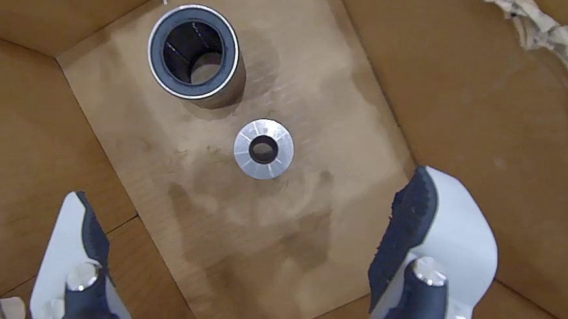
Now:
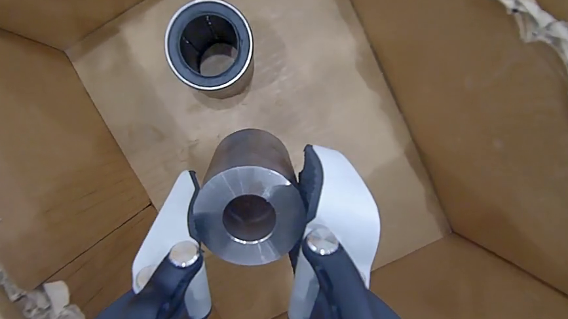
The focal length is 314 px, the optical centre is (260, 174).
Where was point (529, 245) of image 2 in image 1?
[534, 274]
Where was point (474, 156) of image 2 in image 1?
[475, 175]
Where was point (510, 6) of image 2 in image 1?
[507, 9]
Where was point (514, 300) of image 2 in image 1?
out of view
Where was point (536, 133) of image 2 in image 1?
[540, 151]
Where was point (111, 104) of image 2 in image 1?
[100, 112]
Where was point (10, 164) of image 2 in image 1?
out of view
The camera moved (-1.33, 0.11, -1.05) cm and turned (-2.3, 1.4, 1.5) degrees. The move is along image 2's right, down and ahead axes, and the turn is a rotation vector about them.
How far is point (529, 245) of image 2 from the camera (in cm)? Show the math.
In image 1: (534, 274)
Lens distortion: too large to triangulate
Depth by eye: about 17.1 cm
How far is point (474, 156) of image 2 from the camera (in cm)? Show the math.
In image 1: (475, 175)
Lens distortion: too large to triangulate
Depth by eye: about 18.3 cm
